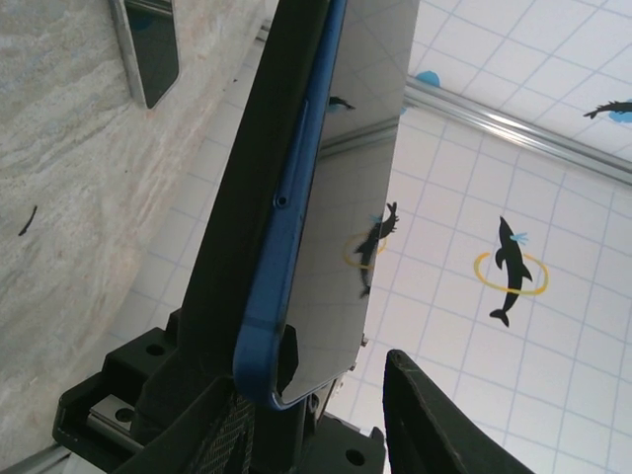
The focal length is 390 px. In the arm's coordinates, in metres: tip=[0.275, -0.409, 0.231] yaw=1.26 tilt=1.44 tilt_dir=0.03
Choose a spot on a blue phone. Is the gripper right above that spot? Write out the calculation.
Blue phone: at (299, 340)
Going straight down, the gripper lands at: (320, 372)
Offset right in the picture ≈ 0.015 m, ignoring height (the point only appears left of the landing spot because of the viewpoint)
Offset up in the picture ≈ 0.023 m
Picture right, in the arm's axes = (cos(yaw), sin(yaw)) = (cos(1.26), sin(1.26)) = (0.306, 0.952)
Picture up, in the arm's axes = (-sin(yaw), cos(yaw)) = (-0.952, 0.306)
Move = offset right × picture right + offset up × picture up = 0.015 × (0.306, 0.952) + 0.023 × (-0.952, 0.306) = (-0.017, 0.021) m
New position = tip + move = (0.275, -0.409) + (-0.017, 0.021) = (0.258, -0.388) m
Distance to move = √((-0.017)² + 0.021²) = 0.027 m
Lined up (within 0.02 m)? 0.027 ≥ 0.02, so no
